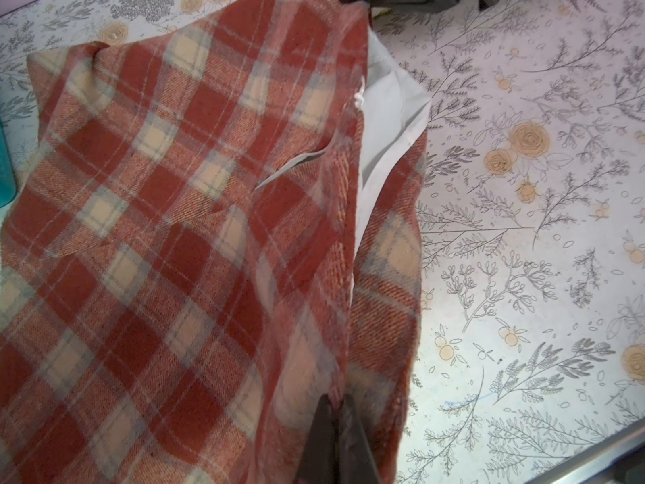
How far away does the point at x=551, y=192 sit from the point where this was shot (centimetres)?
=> 25.5 cm
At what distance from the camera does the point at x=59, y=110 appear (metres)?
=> 0.319 m
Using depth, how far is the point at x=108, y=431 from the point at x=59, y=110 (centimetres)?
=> 31.6 cm
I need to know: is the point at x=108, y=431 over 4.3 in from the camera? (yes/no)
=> yes
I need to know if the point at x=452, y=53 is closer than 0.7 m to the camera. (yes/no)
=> yes
